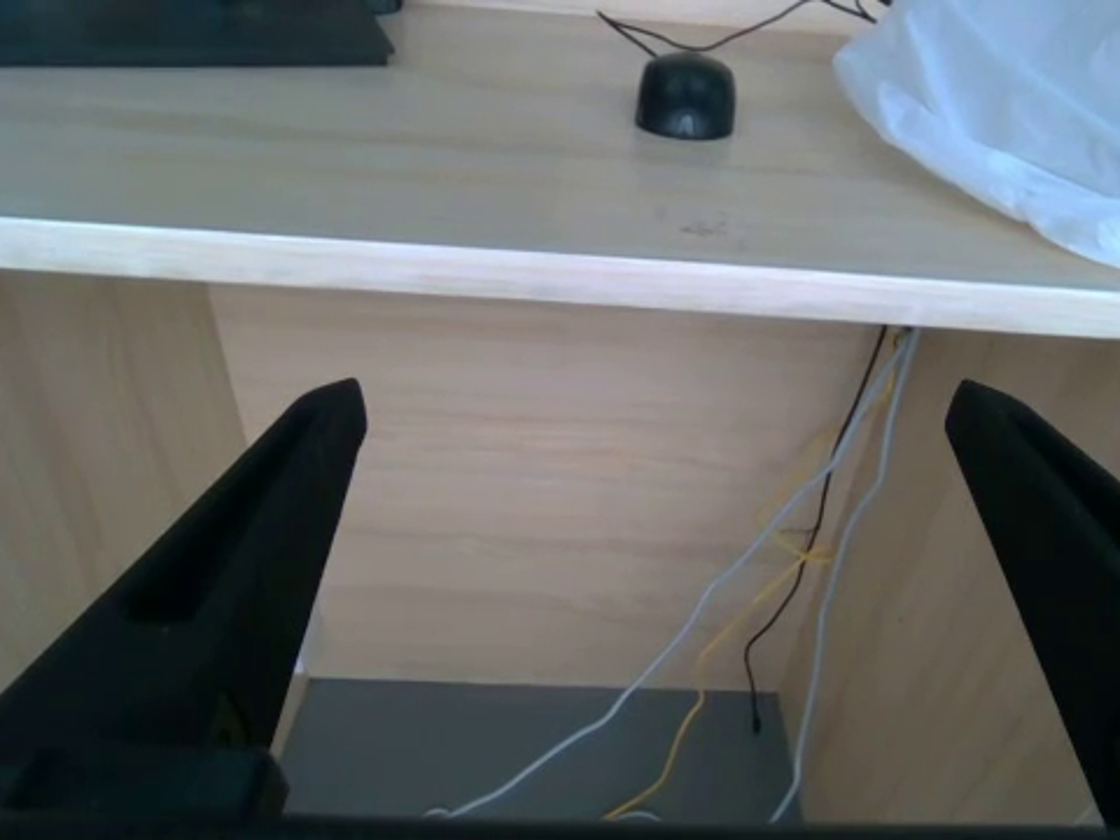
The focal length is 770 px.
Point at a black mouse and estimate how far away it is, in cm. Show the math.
Location: (687, 92)
Endpoints: (640, 95), (733, 95)
Size in pixels = 733 - 640 = 93 px
Real size ≈ 4.8 cm
Distance from the camera = focal length · real size / size in pixels = 770 · 4.8 / 93 = 39.7 cm
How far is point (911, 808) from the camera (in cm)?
78.9
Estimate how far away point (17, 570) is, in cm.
53.5
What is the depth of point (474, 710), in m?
1.139
